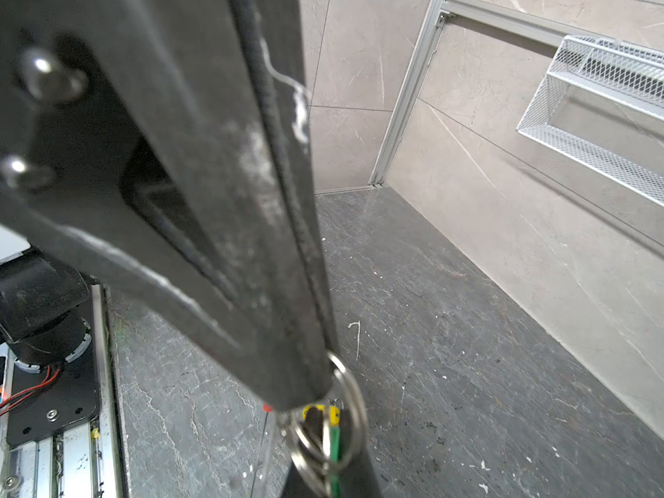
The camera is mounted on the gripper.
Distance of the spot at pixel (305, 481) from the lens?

6.1 centimeters

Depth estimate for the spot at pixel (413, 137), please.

84.0 centimeters

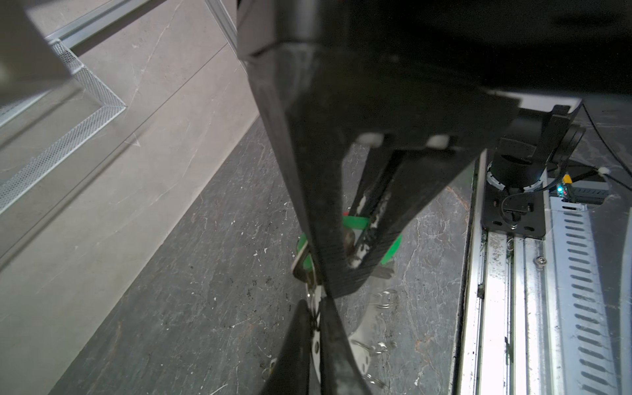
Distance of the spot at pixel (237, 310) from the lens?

42.0 centimeters

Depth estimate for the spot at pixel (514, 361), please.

25.2 centimeters

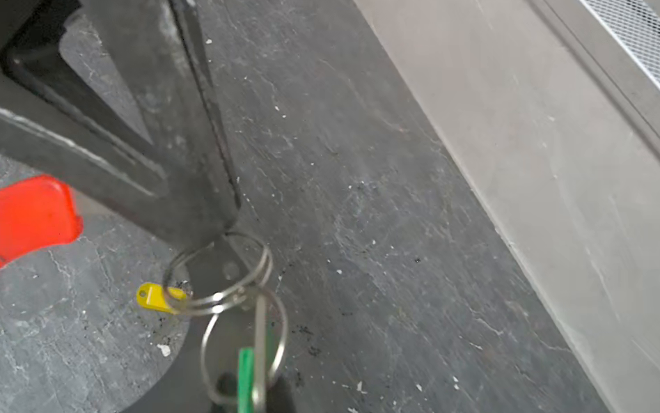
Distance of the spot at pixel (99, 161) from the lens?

9.1 centimeters

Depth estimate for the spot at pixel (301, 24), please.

73.4 centimeters

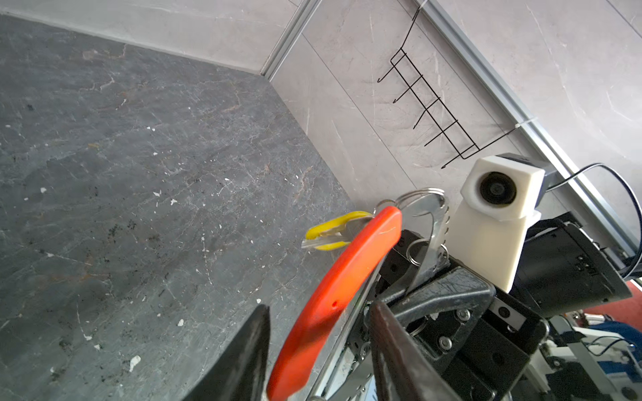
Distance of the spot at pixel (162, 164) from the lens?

38.0 centimeters

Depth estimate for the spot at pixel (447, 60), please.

59.7 centimeters

